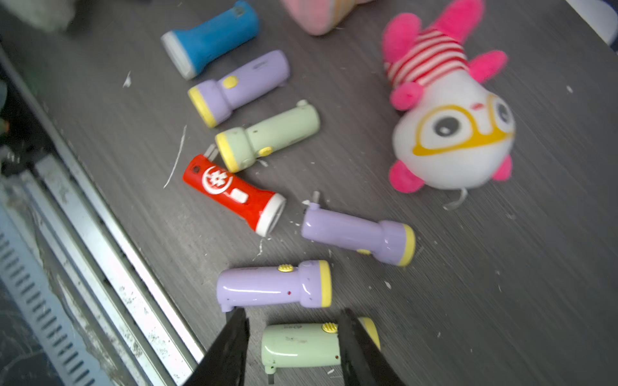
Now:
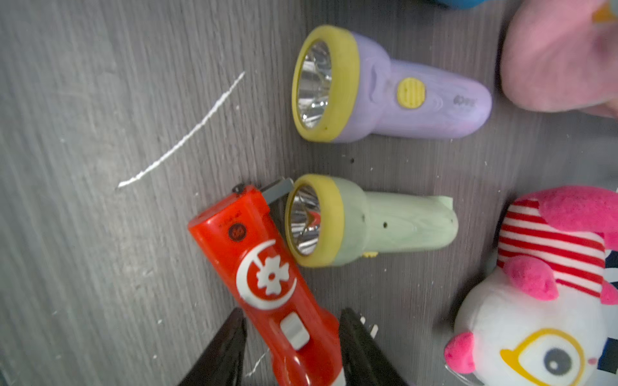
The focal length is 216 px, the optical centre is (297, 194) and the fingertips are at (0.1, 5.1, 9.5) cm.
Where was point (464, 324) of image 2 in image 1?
[399, 159]
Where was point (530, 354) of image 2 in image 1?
[426, 137]
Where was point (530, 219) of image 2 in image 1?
[391, 69]
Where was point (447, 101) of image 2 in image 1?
[250, 71]
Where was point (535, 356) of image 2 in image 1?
[430, 135]
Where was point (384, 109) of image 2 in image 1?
[222, 95]
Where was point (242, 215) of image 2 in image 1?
[195, 163]
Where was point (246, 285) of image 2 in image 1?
[207, 186]
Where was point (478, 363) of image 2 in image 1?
[415, 171]
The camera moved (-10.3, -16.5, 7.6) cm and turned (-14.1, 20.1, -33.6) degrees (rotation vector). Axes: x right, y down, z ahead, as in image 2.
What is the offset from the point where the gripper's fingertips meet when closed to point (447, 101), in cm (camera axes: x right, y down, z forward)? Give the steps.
Same point in image 1: (250, 71)
Lens distortion: small
Without the rotation = (250, 71) rotated by (14.1, -20.1, 33.6) degrees = (271, -61)
Disparity in x = 271 - 447 = -176 px
Pixels from centre = 271 - 297 = -26 px
Depth = (focal length × move right - pixels from centre × move ahead) / disparity = (216 × (-10.3) - (-26) × 7.6) / (-176) = (-2224.8 - (-197.6)) / (-176) = -2027.2 / (-176) = 11.5 cm
Right of the camera ≈ 8.0 cm
Down from the camera ≈ -4.6 cm
From the fingertips = (right, down, depth) - fingertips = (8.0, -4.6, 11.5) - (0.1, 5.1, 9.5) = (7.9, -9.7, 2.0) cm
Between the fingers? no
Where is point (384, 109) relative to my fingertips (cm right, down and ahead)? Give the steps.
Same point in image 1: (222, 95)
Lens distortion: small
Without the rotation = (222, 95) rotated by (14.1, -20.1, 33.6) degrees = (220, -66)
Disparity in y = -66 - 109 = -175 px
Pixels from centre = -66 - 194 = -260 px
Depth = (focal length × move down - pixels from centre × move ahead) / disparity = (216 × (-16.5) - (-260) × 7.6) / (-175) = (-3564 - (-1976)) / (-175) = -1588 / (-175) = 9.1 cm
Right of the camera ≈ 3.6 cm
Down from the camera ≈ -3.3 cm
From the fingertips = (right, down, depth) - fingertips = (3.6, -3.3, 9.1) - (0.1, 5.1, 9.5) = (3.5, -8.4, -0.4) cm
Between the fingers? no
